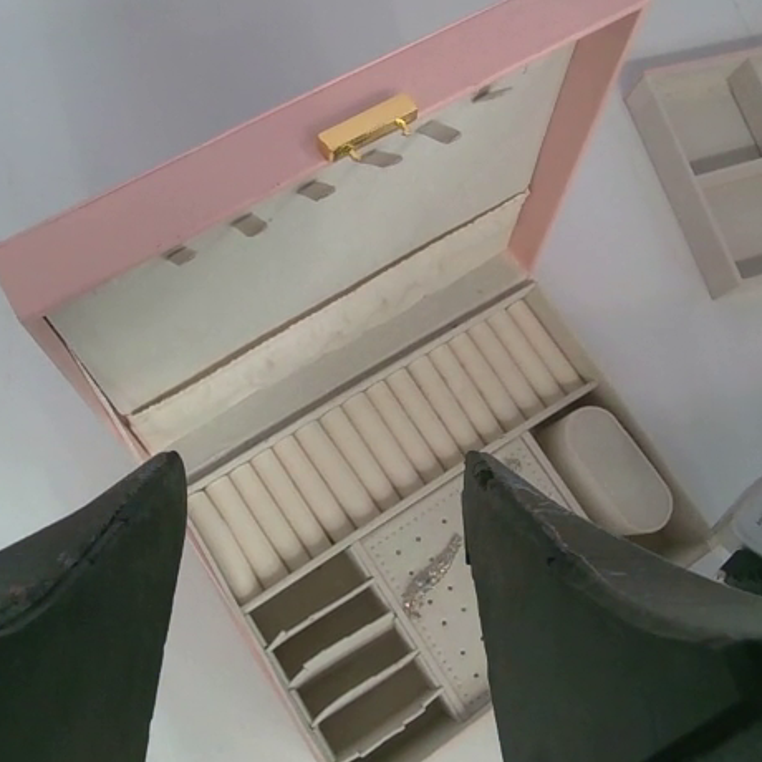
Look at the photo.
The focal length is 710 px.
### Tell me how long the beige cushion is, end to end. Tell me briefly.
around 3 in

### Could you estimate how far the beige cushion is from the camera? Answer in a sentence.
It's roughly 14 in from the lens.

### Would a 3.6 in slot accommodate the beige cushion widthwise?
yes

